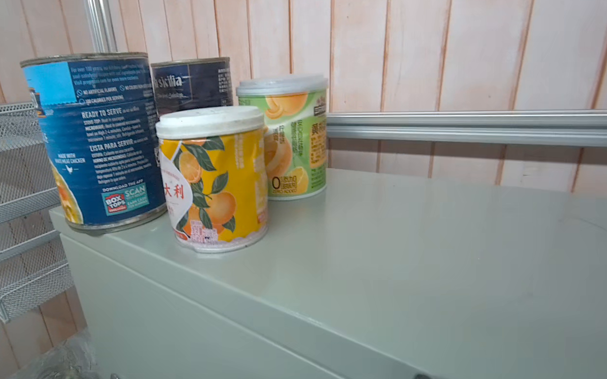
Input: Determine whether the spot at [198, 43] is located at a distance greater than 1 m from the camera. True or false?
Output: False
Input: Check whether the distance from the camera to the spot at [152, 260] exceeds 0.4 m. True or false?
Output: False
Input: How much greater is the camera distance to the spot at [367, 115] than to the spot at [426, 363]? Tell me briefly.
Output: Depth difference is 0.340 m.
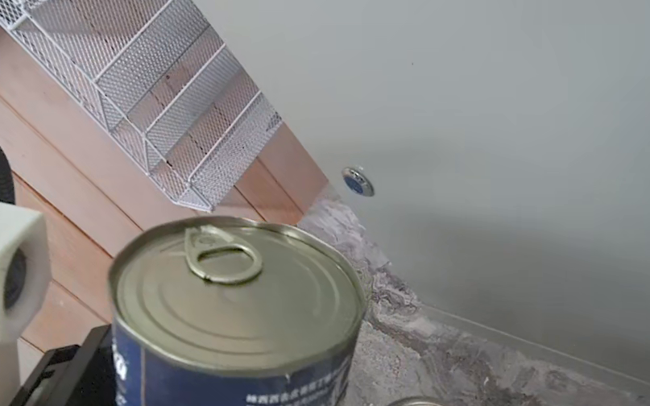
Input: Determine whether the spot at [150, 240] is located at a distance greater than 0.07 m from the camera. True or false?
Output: True
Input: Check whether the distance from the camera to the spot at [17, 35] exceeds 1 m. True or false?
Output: False
